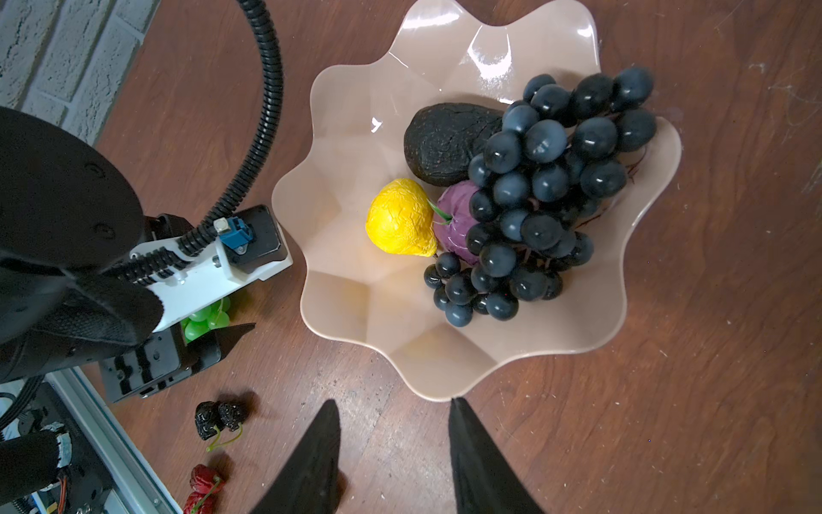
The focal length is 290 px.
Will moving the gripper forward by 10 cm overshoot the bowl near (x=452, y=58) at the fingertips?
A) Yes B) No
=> B)
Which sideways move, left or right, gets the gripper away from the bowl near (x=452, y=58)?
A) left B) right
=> A)
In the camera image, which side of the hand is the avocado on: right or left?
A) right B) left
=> A)
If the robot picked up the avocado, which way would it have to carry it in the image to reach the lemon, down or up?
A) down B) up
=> A)
